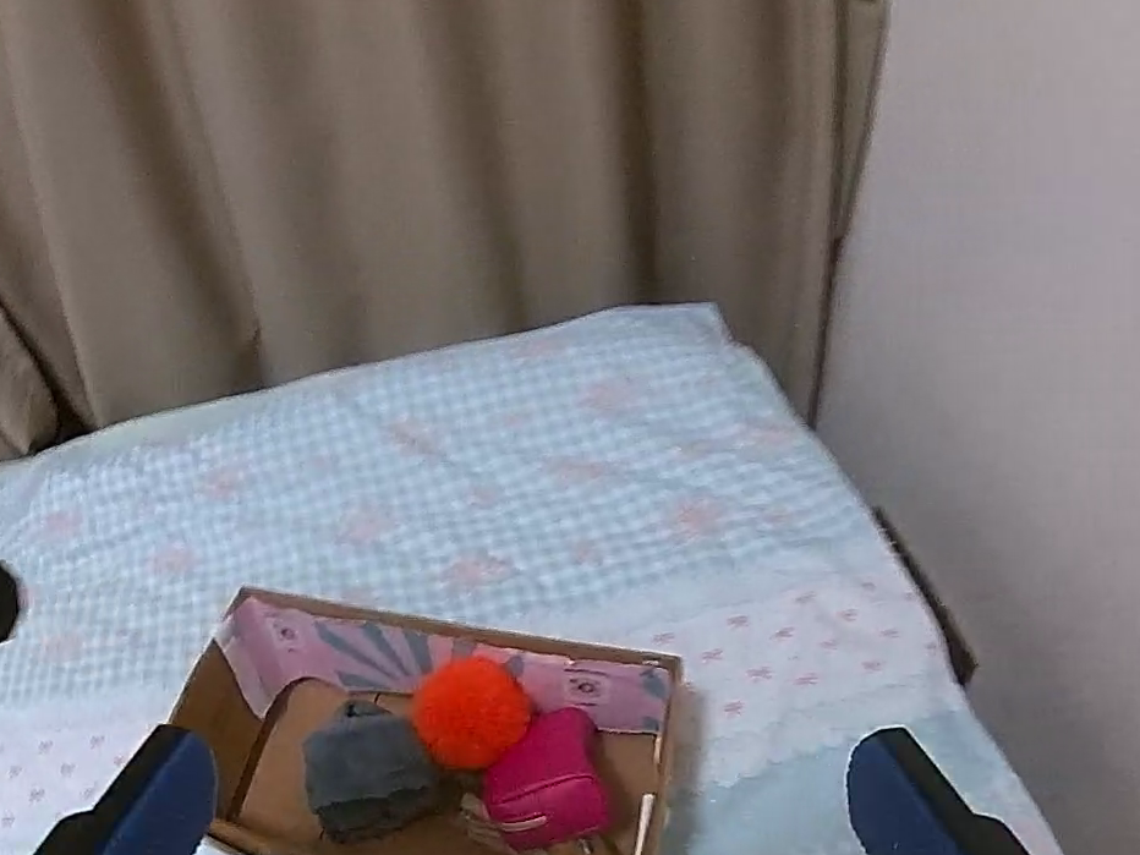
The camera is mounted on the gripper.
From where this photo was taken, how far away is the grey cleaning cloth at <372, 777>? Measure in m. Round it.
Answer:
0.44 m or so.
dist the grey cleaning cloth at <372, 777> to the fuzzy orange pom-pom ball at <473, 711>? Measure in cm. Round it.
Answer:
Around 8 cm, point to point.
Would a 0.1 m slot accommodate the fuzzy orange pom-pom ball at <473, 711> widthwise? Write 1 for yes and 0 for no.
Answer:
1
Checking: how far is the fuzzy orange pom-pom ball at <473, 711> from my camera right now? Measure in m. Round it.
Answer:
Somewhere near 0.45 m.
